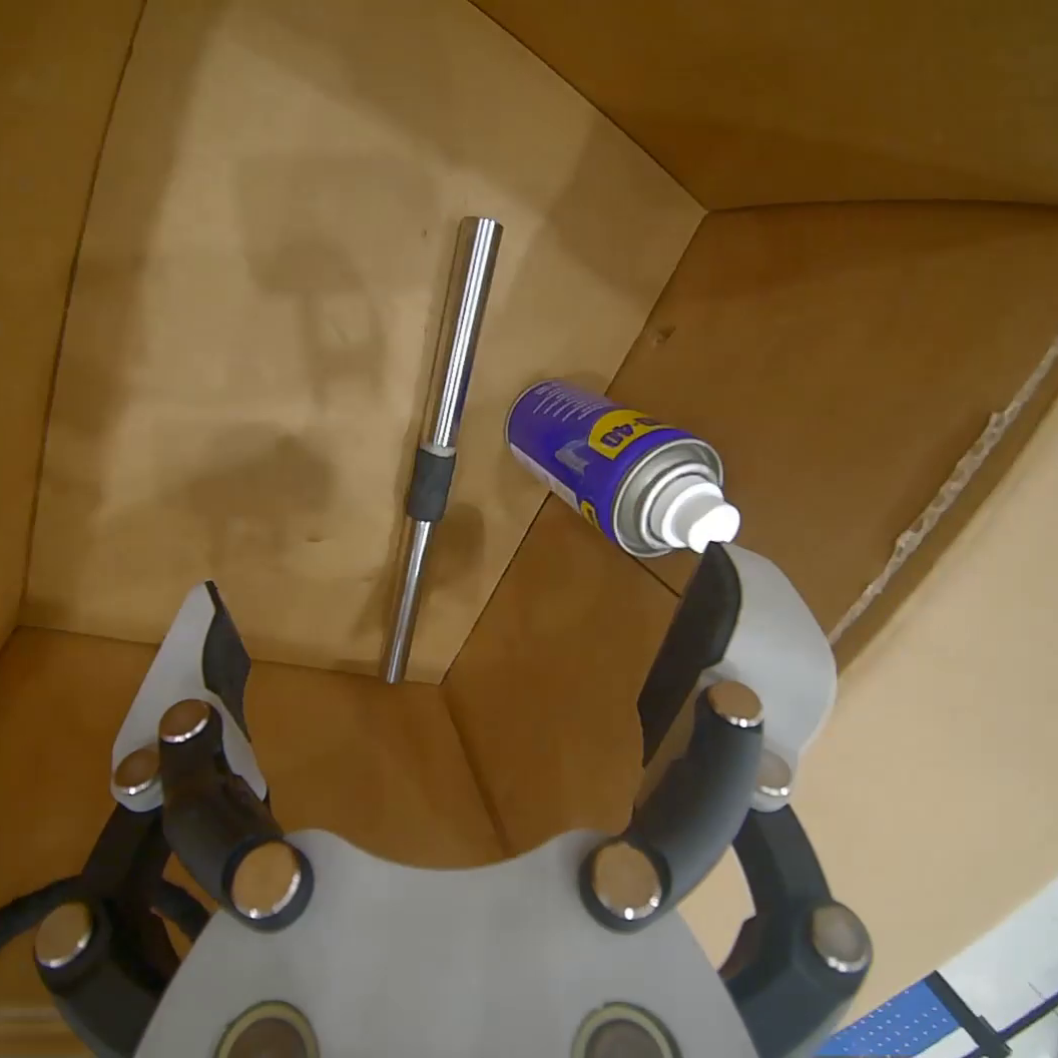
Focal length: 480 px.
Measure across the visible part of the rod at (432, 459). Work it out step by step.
Actual span ≈ 22.8 cm
Endpoints: (387, 681), (482, 217)
Span in pixels = √((482 − 387)² + (681 − 217)²) = 474 px
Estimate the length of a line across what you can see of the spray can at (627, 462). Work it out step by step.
Actual span ≈ 4.4 cm
Endpoints: (592, 524), (653, 418)
Span in pixels = √((653 − 592)² + (524 − 418)²) = 122 px
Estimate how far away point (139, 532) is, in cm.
20.2
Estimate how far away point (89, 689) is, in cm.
19.9
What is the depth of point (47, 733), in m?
0.177
